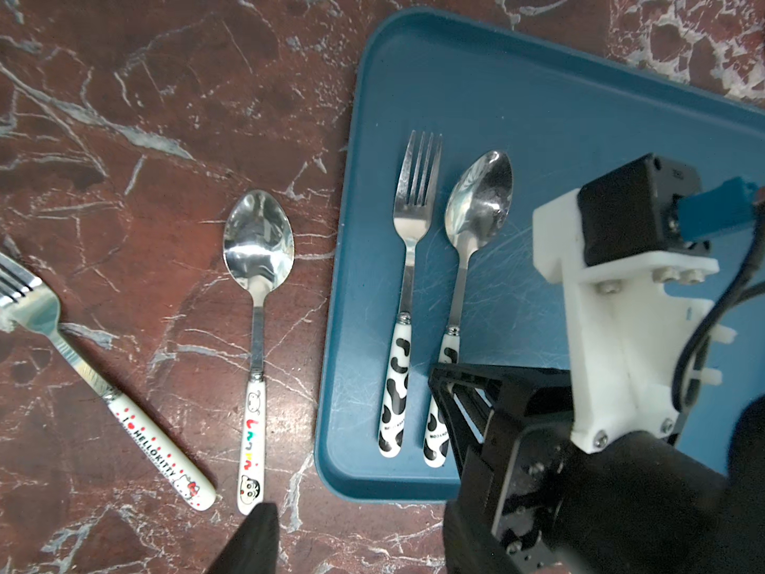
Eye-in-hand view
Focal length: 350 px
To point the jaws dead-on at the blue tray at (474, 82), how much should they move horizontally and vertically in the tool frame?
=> right: 2.6 in, up: 4.2 in
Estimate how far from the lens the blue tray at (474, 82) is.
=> 8.0 in
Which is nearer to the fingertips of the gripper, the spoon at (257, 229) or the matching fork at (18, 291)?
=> the spoon
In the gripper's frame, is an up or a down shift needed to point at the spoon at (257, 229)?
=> up
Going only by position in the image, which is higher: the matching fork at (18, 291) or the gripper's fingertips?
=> the matching fork at (18, 291)
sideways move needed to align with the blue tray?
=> right: 2.6 in
